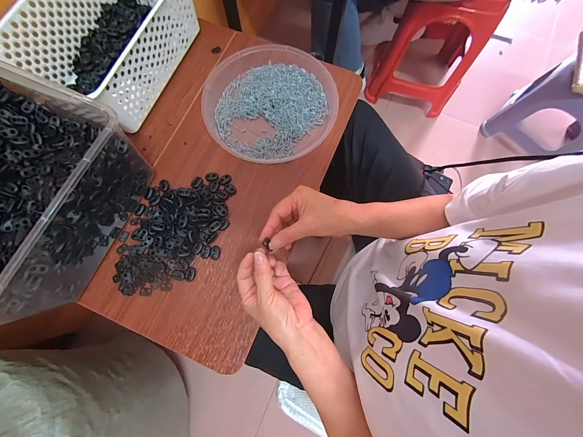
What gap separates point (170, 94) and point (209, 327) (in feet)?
1.408

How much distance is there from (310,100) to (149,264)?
400 millimetres

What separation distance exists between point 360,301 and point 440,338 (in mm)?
165

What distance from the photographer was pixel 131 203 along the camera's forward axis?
1.379 feet

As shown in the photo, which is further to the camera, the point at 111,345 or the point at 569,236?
the point at 111,345

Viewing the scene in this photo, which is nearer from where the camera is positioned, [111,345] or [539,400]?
[539,400]

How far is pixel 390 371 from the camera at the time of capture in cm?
24.7

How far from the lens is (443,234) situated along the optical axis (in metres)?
0.300

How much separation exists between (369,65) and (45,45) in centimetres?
107.6

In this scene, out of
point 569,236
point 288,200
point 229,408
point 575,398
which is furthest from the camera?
point 229,408

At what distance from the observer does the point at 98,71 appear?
0.466m

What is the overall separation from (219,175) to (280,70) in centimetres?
24.0

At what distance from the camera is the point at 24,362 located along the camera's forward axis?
42.2cm

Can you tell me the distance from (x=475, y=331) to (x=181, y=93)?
561 mm

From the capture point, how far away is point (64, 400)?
0.421 metres

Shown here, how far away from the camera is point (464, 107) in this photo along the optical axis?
1350 mm

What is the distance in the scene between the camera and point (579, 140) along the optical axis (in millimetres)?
869

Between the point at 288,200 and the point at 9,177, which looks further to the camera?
the point at 9,177

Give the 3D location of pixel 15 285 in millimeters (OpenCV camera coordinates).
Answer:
(-341, 83, 305)

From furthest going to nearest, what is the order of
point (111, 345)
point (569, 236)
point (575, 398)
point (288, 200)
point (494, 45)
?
point (494, 45), point (111, 345), point (288, 200), point (569, 236), point (575, 398)

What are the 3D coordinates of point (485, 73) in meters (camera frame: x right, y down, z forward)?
(0.976, -0.731, 1.240)

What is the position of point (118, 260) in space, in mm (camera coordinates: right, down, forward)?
(-281, 68, 401)

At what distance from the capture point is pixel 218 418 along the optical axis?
0.866 meters
